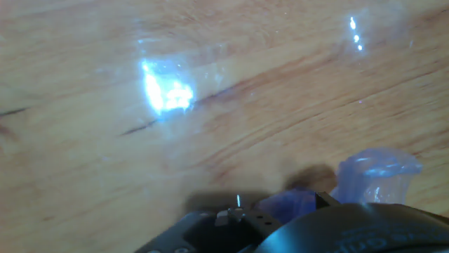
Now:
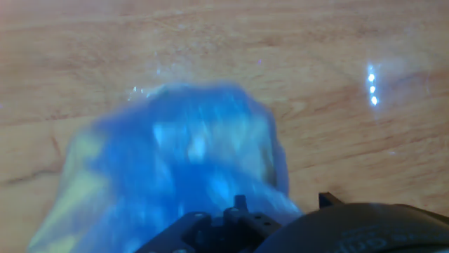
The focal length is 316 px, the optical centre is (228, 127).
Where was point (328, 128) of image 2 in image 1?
[390, 60]
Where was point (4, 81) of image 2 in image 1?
[108, 44]
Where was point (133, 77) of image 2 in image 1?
[221, 31]
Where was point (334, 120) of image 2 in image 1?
[394, 53]
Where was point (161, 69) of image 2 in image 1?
[243, 21]
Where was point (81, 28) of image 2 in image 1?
out of view
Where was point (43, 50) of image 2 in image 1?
[138, 13]
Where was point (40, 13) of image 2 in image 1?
out of view
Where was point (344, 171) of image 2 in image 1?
[406, 96]
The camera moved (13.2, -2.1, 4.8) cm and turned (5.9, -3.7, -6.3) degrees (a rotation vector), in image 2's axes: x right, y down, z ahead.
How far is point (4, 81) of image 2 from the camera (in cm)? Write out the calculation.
Match in image 1: (108, 44)
Lens distortion: small
With the camera's turn undone = (108, 44) rotated by (-5.9, 3.7, 6.3) degrees = (141, 68)
Disparity in x = 141 − 4 = 137 px
Pixels from centre = 141 − 228 = -87 px
Depth = (focal length × move right − pixels from centre × move ahead) / disparity = (316 × 13.2 − (-87) × 4.8) / 137 = (4171.2 − (-417.6)) / 137 = 4588.8 / 137 = 33.5 cm
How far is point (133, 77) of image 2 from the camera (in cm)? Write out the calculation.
Match in image 1: (221, 31)
Lens distortion: small
With the camera's turn undone = (221, 31) rotated by (-5.9, 3.7, 6.3) degrees = (250, 66)
Disparity in x = 250 − 133 = 117 px
Pixels from centre = 250 − 228 = 22 px
Depth = (focal length × move right − pixels from centre × move ahead) / disparity = (316 × 13.2 − 22 × 4.8) / 117 = (4171.2 − 105.6) / 117 = 4065.6 / 117 = 34.7 cm
